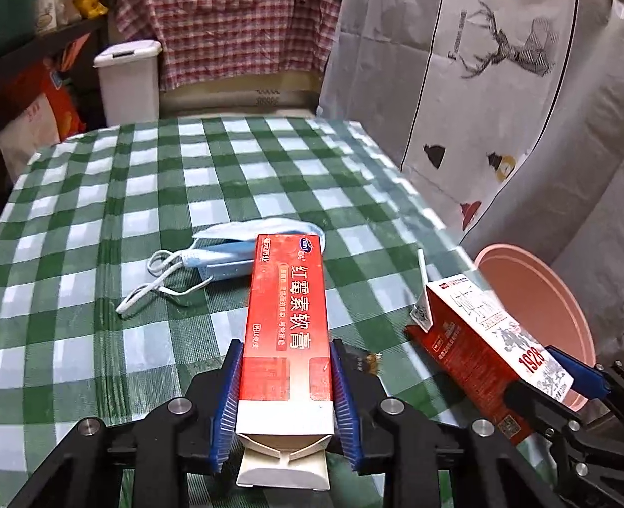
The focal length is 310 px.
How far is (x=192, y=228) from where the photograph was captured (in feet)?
0.78

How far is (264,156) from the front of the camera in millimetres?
335

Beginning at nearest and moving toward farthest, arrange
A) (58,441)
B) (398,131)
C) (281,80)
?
(58,441), (398,131), (281,80)

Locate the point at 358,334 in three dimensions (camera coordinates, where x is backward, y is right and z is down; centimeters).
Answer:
(-20.5, 3.2, 5.5)

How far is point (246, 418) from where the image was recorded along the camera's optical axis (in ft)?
0.30

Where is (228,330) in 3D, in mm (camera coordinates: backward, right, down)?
(-186, -53, 48)

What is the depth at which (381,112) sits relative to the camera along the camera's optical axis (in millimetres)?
799

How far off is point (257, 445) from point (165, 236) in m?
0.19

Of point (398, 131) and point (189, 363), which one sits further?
point (398, 131)

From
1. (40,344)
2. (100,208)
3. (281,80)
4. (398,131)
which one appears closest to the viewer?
(40,344)

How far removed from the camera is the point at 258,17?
33.28 inches

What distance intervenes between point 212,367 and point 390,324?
0.13 m

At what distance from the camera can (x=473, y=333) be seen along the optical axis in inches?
6.30

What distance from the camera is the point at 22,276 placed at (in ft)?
0.55

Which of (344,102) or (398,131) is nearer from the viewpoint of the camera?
(398,131)

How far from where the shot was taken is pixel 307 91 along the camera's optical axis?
3.954 ft

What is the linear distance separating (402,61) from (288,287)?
2.544 ft

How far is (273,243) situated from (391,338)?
0.368ft

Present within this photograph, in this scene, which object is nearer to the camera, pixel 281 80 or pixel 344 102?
pixel 344 102

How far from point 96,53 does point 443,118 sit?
1046 millimetres

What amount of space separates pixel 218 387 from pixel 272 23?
118.0 cm

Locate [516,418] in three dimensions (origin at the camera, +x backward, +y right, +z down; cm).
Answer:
(-12.8, 11.9, 9.0)

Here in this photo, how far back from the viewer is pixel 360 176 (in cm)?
34.2
